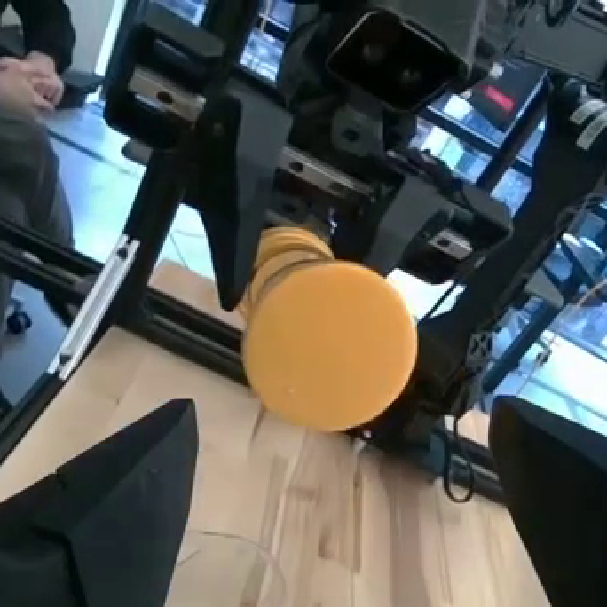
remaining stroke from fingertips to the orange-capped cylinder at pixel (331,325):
3.3 cm.
